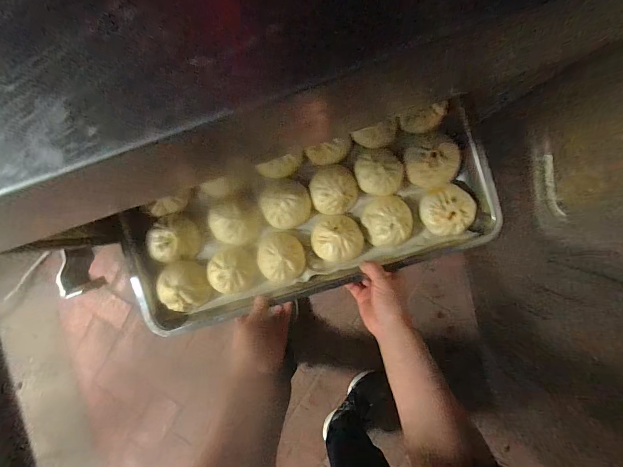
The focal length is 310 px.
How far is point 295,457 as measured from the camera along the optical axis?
1044 millimetres

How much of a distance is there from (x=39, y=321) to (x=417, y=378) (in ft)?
4.015

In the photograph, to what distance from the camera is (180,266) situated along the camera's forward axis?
51.0 centimetres

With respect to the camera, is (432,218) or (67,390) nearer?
(432,218)

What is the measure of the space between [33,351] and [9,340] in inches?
3.04

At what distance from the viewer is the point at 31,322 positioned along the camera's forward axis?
1.023m

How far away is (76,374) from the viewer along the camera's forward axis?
106.2 centimetres

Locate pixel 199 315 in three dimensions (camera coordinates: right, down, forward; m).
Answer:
(-0.197, 0.143, 0.538)

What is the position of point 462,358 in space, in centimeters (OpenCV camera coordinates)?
(49.4, 40.9, 100.7)

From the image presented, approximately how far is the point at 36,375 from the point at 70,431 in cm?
23.5

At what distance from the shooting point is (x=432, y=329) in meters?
1.059

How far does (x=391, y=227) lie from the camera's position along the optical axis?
1.623ft

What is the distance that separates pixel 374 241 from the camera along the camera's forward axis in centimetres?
51.6

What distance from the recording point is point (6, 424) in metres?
1.057

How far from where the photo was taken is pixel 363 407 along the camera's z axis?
0.951 meters

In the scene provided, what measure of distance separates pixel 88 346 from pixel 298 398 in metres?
0.743

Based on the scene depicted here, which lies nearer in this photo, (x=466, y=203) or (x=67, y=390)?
(x=466, y=203)

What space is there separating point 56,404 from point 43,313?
338 mm

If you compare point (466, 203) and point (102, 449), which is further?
point (102, 449)

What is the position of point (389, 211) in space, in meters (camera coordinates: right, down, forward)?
(0.125, -0.035, 0.494)

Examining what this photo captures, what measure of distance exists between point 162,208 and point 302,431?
94.1cm
